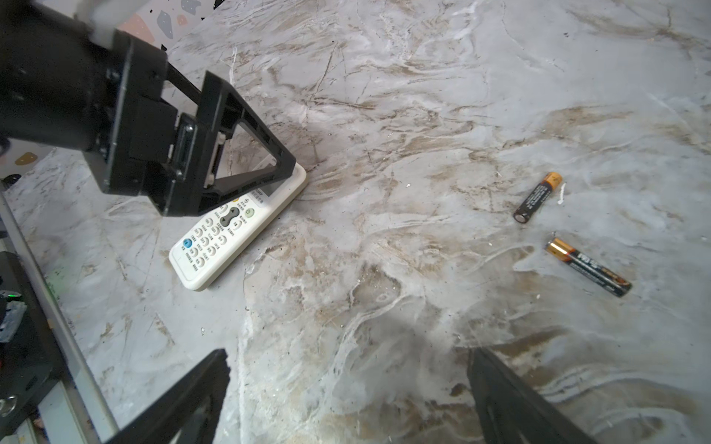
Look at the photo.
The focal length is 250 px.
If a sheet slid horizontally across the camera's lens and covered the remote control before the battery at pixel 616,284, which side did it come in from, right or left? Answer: left
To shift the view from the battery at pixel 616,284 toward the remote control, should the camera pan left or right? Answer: left
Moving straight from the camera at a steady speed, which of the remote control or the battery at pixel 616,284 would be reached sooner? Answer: the battery
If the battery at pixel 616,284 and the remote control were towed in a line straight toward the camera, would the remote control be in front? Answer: no
